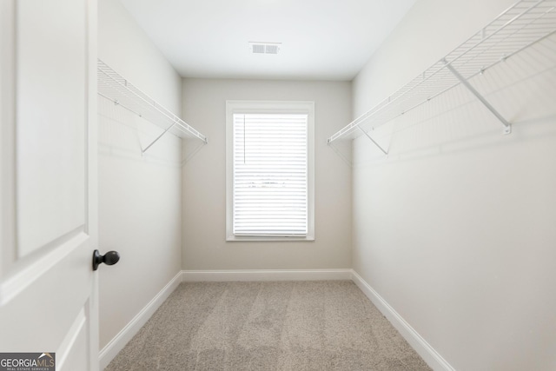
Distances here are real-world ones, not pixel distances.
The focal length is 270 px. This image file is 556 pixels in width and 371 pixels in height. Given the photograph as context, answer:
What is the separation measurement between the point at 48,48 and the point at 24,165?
26cm

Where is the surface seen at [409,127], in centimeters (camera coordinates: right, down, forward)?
(97, -43, 200)

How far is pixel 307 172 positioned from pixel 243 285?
5.02 feet

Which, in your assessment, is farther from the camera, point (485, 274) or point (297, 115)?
point (297, 115)

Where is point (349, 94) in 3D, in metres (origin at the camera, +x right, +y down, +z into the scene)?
(0.89, -1.13, 3.34)

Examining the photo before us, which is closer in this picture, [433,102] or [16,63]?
[16,63]

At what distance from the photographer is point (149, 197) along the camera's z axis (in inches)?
93.3

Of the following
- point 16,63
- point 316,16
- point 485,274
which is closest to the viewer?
point 16,63

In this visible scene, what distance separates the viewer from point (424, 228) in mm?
1817

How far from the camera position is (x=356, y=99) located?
315 cm

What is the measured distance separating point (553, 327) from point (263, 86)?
3104 millimetres

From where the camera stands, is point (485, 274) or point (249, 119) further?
point (249, 119)

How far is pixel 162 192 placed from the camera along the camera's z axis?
2678 millimetres

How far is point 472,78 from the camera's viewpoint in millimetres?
1408

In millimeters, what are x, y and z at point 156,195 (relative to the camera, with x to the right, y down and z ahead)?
(-1134, 98, 2525)

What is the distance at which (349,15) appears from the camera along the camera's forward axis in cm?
208

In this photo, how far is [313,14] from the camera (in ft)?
6.78

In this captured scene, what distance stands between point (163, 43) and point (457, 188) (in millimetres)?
2631

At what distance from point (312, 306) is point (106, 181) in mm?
2043

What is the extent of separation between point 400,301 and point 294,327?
872 mm

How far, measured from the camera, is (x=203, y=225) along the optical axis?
328cm

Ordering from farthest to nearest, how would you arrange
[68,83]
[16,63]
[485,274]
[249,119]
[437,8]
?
[249,119]
[437,8]
[485,274]
[68,83]
[16,63]

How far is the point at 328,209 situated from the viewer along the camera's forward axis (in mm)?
3332
